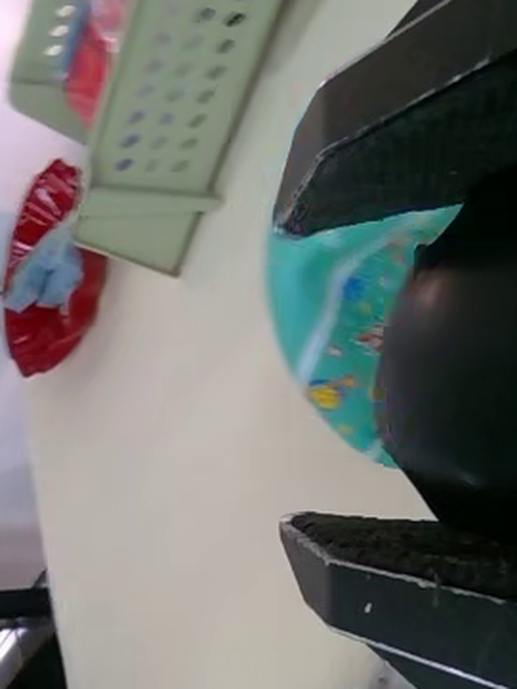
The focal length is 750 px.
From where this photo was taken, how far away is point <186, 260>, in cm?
64.4cm.

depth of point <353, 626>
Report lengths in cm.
6.9cm.

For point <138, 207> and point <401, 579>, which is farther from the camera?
Point <138, 207>.

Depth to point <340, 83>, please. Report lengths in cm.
7.4cm.

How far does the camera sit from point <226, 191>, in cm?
60.5cm.

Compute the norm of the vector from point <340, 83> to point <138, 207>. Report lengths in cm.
52.9cm.

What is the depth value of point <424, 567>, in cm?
6.5cm.

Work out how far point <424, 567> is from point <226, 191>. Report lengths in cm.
55.8cm.

